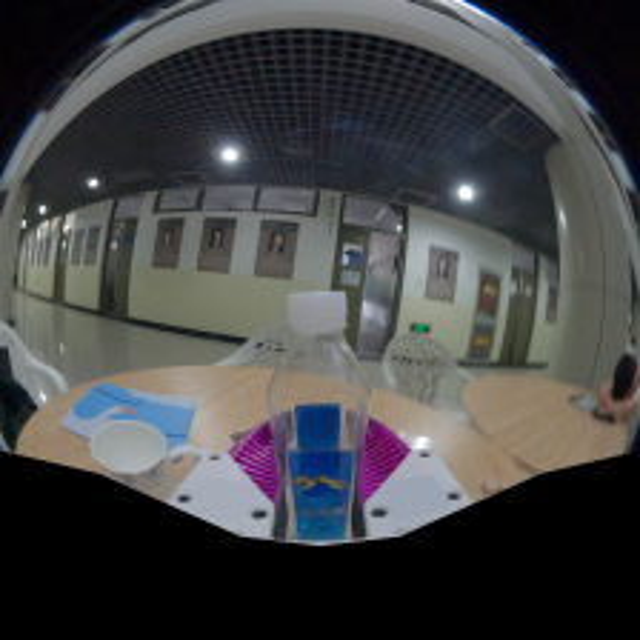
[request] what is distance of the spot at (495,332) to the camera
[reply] 3861mm or so.
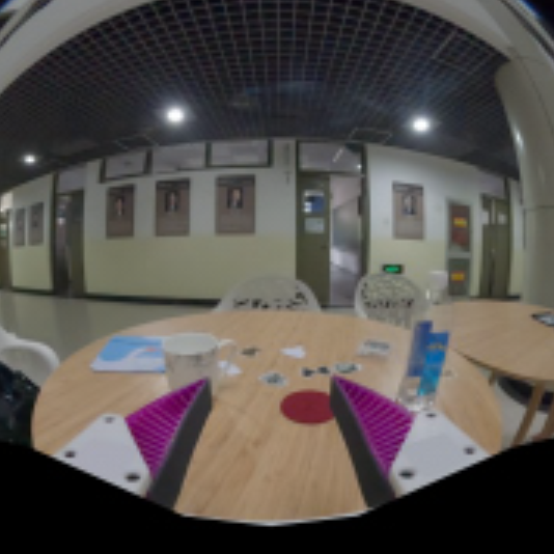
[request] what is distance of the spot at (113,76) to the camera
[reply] 1567mm or so.
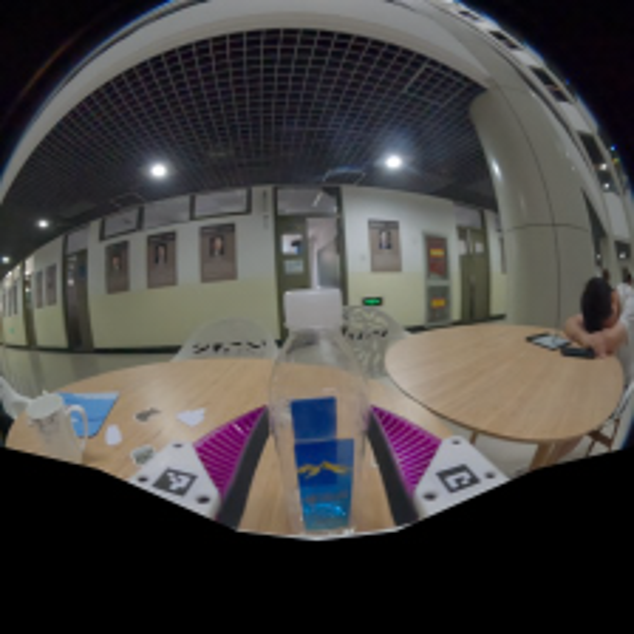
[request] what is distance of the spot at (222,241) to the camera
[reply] 3517mm or so.
